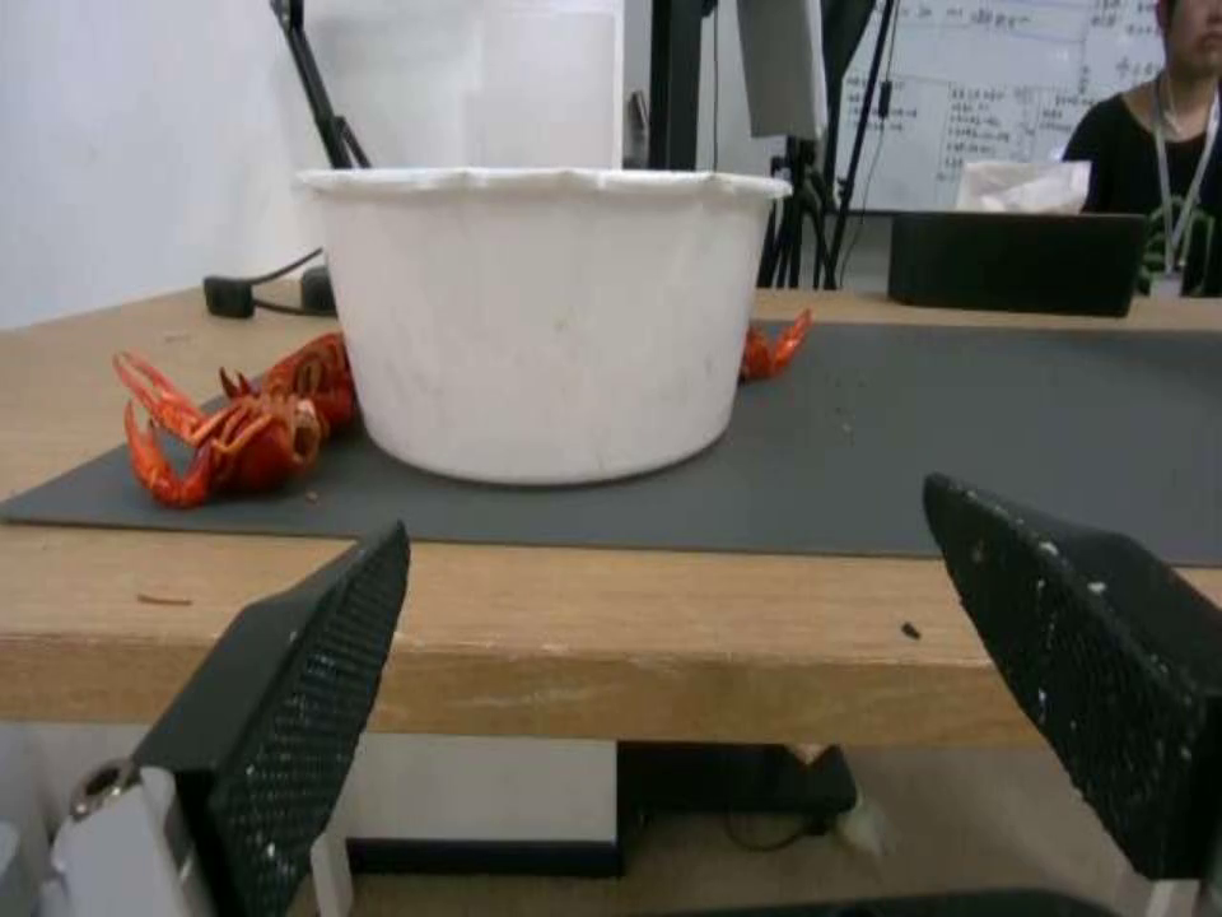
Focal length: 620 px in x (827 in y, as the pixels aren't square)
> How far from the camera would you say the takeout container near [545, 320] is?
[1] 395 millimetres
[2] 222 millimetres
2
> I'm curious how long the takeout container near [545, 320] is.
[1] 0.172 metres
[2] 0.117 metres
1
